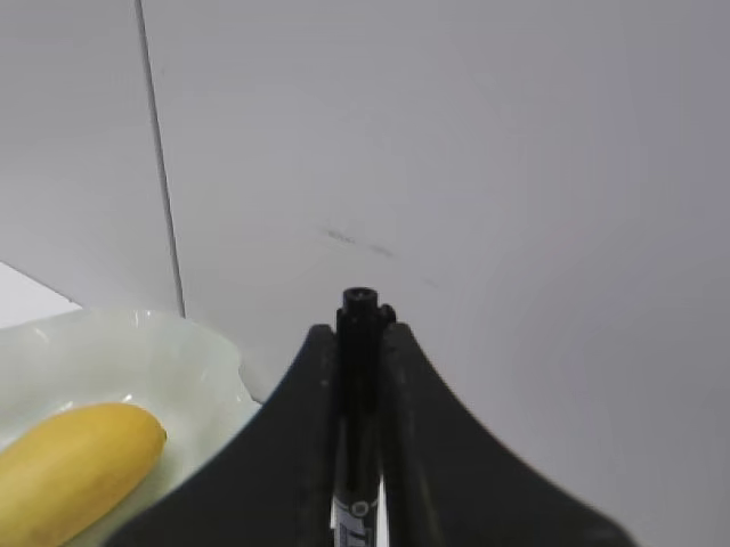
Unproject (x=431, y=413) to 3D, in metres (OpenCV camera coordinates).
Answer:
(0.010, 0.024, 0.084)

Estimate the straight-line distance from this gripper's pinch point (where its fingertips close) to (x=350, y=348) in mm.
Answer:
10

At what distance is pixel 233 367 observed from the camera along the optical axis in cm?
36.9

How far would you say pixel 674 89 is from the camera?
189 millimetres

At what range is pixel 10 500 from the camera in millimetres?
273

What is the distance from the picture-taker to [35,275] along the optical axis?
19.95 inches

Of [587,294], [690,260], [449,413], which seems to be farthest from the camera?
[587,294]

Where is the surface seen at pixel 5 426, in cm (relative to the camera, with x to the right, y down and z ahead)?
(-22.7, 11.0, 35.3)

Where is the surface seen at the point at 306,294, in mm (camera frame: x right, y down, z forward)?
(-36, 25, 327)

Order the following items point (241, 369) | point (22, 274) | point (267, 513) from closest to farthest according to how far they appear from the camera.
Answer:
point (267, 513) < point (241, 369) < point (22, 274)

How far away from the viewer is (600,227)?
0.726 ft

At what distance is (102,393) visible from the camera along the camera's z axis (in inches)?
15.19

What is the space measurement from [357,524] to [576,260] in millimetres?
150

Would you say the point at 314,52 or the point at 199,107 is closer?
the point at 314,52

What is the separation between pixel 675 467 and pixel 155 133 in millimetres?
323

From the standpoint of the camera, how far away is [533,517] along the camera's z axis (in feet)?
0.19

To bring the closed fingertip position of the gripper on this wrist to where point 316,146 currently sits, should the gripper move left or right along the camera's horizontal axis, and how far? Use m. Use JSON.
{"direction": "left", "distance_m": 0.024}

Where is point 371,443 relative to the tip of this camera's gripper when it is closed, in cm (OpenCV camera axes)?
(0.2, 1.5, -0.2)

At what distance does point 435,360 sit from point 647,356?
0.10 m

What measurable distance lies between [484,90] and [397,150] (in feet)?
0.16

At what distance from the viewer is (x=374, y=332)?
11.4 cm

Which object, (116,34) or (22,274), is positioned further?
(22,274)

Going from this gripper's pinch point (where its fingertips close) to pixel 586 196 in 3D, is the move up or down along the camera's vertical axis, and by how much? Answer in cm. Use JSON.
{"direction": "up", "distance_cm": 4.7}

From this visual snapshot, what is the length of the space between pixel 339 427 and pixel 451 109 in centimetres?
15.8

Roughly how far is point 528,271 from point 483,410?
0.305 feet

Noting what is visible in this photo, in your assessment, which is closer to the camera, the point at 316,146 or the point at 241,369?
the point at 316,146

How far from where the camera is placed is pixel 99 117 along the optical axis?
35.6cm
